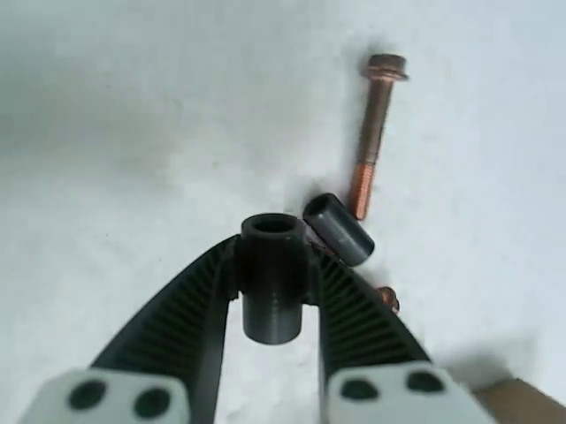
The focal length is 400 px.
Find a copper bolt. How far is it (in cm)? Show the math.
Location: (386, 68)
Endpoints: (367, 211), (389, 55)
Size in pixels = √((389 − 367)² + (211 − 55)²) = 158 px
True size ≈ 6.9 cm
Distance from the camera = focal length × true size ÷ size in pixels = 400 × 6.9 ÷ 158 = 17.5 cm
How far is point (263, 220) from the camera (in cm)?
13.3
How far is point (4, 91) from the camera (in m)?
0.136
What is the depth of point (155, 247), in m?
0.161
